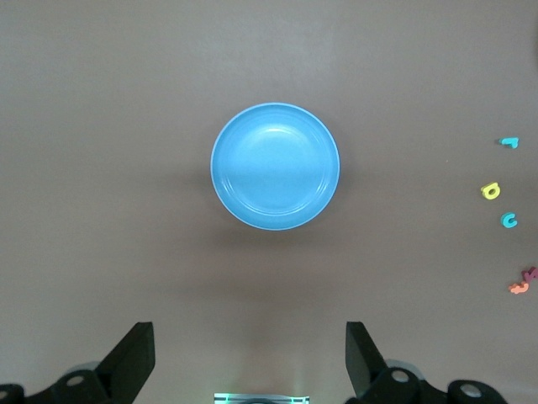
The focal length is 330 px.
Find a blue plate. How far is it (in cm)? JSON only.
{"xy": [276, 165], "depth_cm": 51.4}
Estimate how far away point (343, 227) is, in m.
0.551
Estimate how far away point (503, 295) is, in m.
0.589
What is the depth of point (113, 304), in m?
0.593
